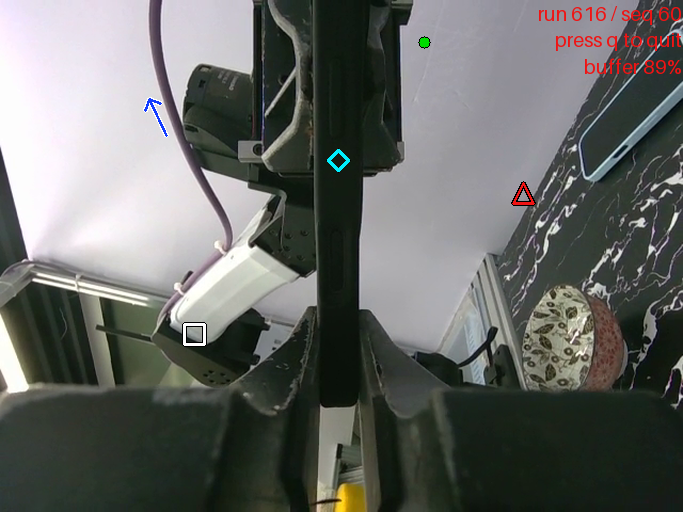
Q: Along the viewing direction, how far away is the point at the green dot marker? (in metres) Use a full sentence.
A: The distance from the camera to the point at the green dot marker is 0.570m.
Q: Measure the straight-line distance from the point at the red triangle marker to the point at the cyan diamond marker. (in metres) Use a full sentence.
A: Taking depth into account, the point at the red triangle marker and the point at the cyan diamond marker are 0.632m apart.
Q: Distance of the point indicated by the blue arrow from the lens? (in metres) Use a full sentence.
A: The point indicated by the blue arrow has a depth from the camera of 0.657m.
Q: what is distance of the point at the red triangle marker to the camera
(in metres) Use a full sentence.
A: The range from the camera to the point at the red triangle marker is 0.667m.
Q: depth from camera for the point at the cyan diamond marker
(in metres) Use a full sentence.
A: Seen from the camera, the point at the cyan diamond marker lies at a depth of 0.110m.
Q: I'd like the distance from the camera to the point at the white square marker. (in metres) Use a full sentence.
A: Measured from the camera, the point at the white square marker is 0.450m away.
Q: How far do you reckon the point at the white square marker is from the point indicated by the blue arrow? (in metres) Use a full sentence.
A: The vector from the point at the white square marker to the point indicated by the blue arrow has a length of 0.420m.
